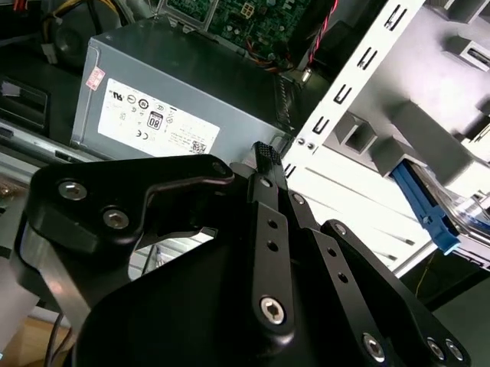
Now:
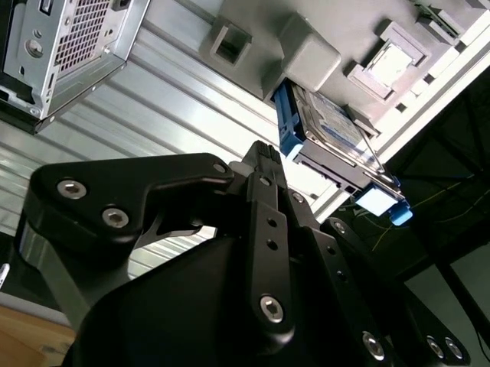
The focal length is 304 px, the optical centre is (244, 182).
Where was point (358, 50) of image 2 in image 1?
[465, 125]
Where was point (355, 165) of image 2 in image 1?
out of view
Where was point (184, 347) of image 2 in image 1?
on the gripper
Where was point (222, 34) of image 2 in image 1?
[352, 130]
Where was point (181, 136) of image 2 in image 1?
hidden
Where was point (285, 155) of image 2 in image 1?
[444, 250]
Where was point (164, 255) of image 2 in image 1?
hidden
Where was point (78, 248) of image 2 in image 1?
on the gripper
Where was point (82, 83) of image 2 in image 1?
hidden
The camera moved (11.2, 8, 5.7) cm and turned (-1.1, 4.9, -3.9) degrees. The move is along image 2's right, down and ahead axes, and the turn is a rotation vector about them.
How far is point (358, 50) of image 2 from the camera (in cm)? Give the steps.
Match in image 1: (465, 125)
Lens distortion: small
With the camera's turn undone = (465, 125) rotated by (1.1, -4.9, 3.9) degrees = (431, 136)
Parallax in y = 136 - 50 = 86 px
Pixels from centre = 136 - 182 = -46 px
Depth = (focal length × move down - pixels from centre × move ahead) / parallax = (304 × 8 - (-46) × 5.7) / 86 = (2432 - (-262.2)) / 86 = 2694.2 / 86 = 31.3 cm
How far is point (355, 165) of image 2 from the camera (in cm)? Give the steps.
Match in image 1: out of view, so can't triangulate
Depth by eye ≈ 22.2 cm
